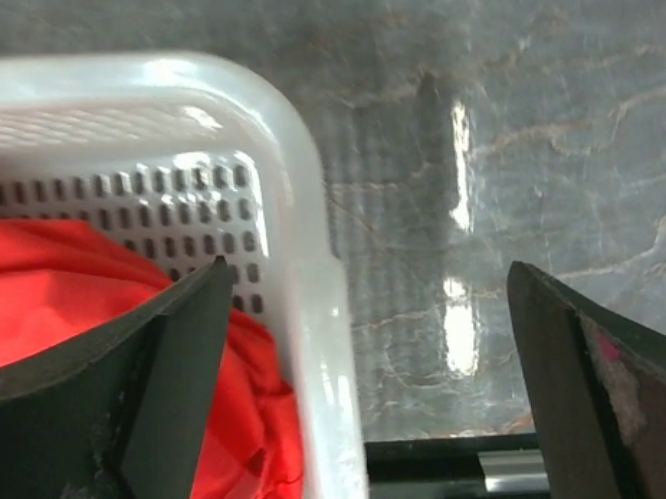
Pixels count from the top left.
Prompt: Where is the white basket at x=179, y=153 relative to the red garment at x=9, y=286 in the image, left or right?
A: right
B: left
Response: A

Prompt: Down or up in the picture: which way must the red garment at x=9, y=286 go to end up at the white basket at x=179, y=153?
A: down
B: up
Response: B

Prompt: In the direction the gripper is pointing, would moving 0.055 meters take the fingertips beyond the white basket at x=179, y=153?
A: No
B: Yes
Response: A

